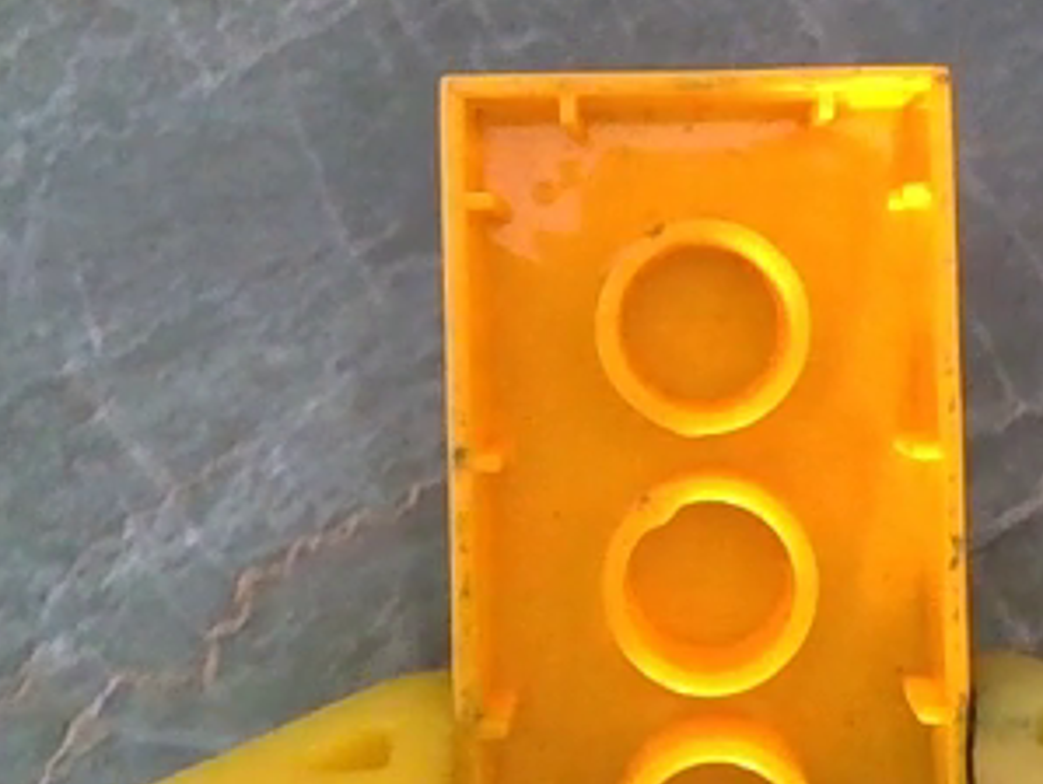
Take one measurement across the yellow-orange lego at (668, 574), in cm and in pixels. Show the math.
Real size ≈ 3.0 cm
Edge pixels: (456, 580), (963, 567)
Size in pixels = √((963 - 456)² + (580 - 567)²) = 507 px
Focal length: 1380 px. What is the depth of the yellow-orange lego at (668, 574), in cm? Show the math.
Depth = focal length · real size / size in pixels = 1380 · 3.0 / 507 = 8.2 cm
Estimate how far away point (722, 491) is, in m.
0.081
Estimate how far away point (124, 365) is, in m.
0.098
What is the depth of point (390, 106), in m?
0.099
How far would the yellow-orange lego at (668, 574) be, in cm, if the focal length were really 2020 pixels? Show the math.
Depth = focal length · real size / size in pixels = 2020 · 3.0 / 507 = 12.0 cm
